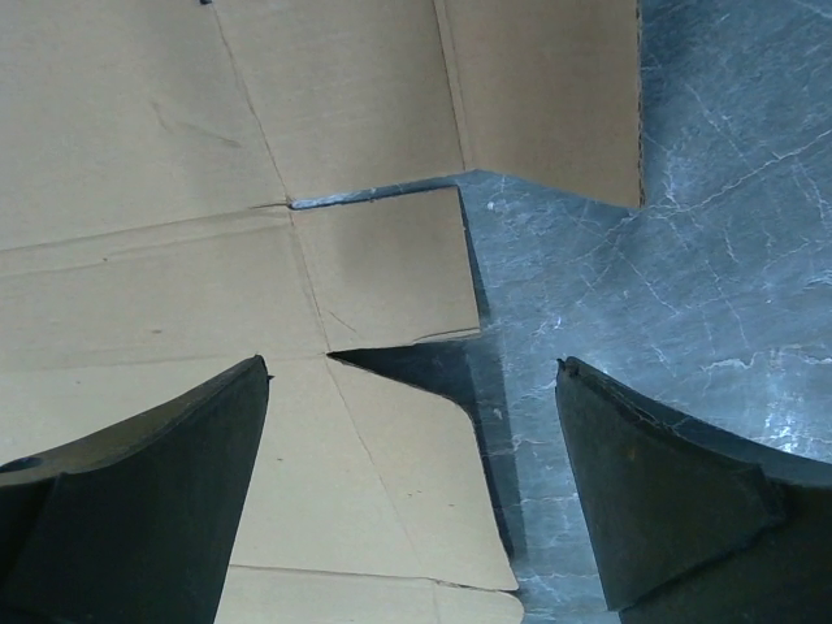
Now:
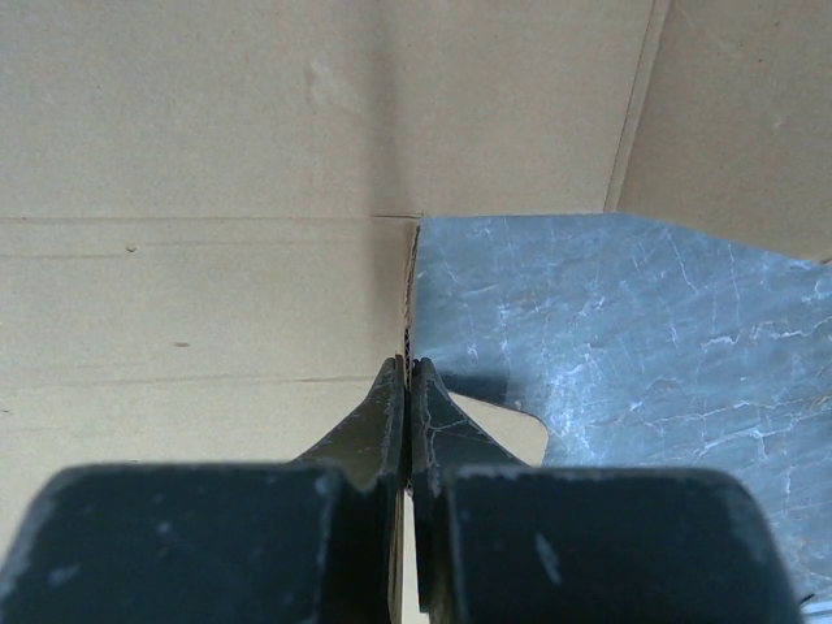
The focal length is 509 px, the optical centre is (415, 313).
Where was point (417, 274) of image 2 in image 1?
moved
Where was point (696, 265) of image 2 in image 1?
[667, 284]
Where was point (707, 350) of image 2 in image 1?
[712, 373]
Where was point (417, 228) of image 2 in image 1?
moved
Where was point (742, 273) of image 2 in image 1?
[737, 291]
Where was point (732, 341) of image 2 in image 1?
[745, 365]
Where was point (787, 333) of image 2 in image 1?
[830, 359]
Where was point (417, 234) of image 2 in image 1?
moved
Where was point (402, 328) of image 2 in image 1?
moved
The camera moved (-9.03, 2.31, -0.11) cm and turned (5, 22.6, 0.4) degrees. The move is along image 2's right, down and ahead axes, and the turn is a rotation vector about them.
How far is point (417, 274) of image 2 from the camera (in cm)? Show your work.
In image 1: it moved, so can't triangulate
Depth by eye ≈ 16.8 cm
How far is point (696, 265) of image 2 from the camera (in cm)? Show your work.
In image 1: (667, 284)
Lens distortion: small
With the camera's turn undone = (667, 284) rotated by (-5, -22.6, -0.4) degrees = (448, 329)
Disparity in x = 448 - 696 = -248 px
Pixels from centre = 448 - 415 = 33 px
Depth = (focal length × move right - pixels from centre × move ahead) / disparity = (509 × (-9.03) - 33 × (-0.11)) / (-248) = (-4596.27 - (-3.63)) / (-248) = -4592.64 / (-248) = 18.5 cm
